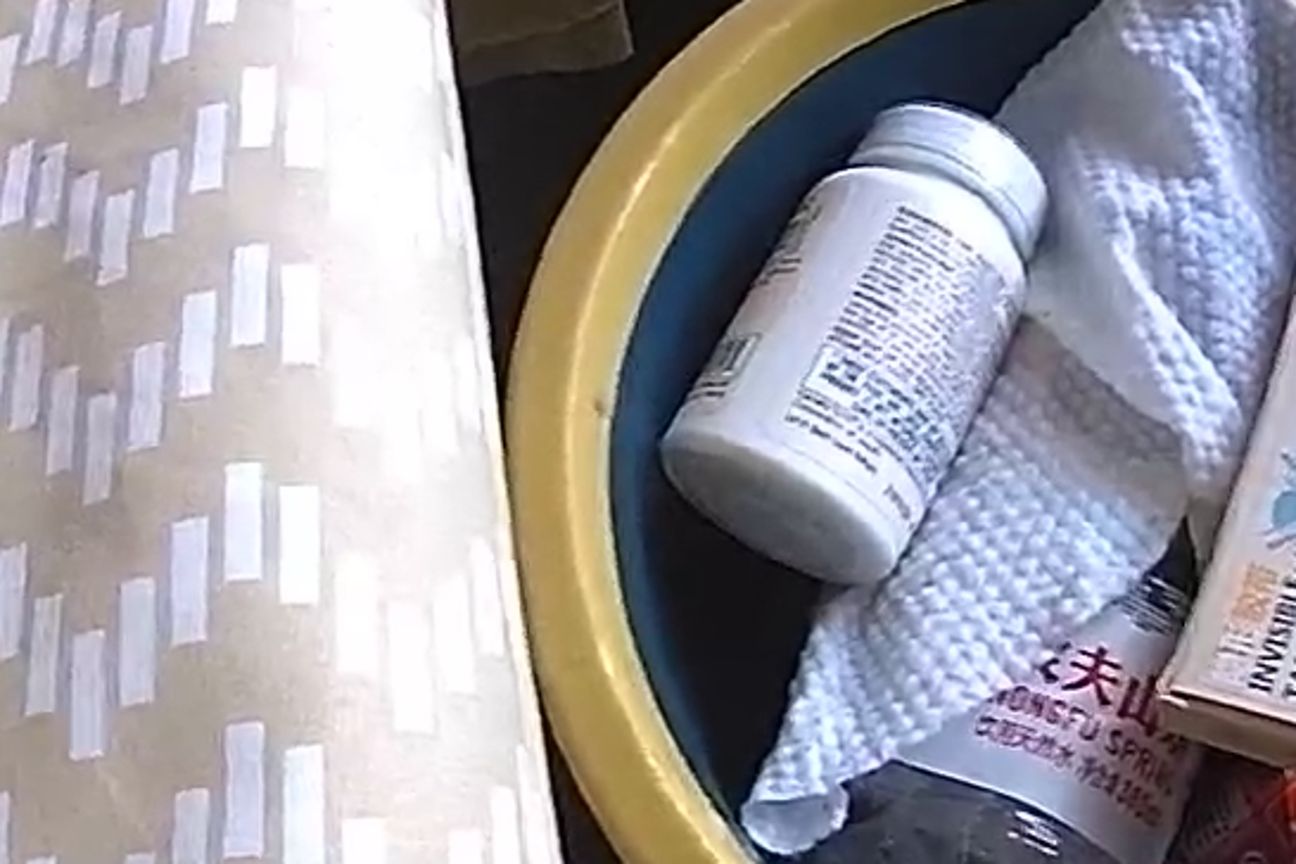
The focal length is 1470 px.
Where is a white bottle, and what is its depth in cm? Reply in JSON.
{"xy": [834, 402], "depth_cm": 23.3}
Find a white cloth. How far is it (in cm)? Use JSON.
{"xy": [1178, 122], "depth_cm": 23.7}
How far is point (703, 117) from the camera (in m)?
0.244
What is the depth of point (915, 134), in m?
0.251
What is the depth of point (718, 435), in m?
0.238
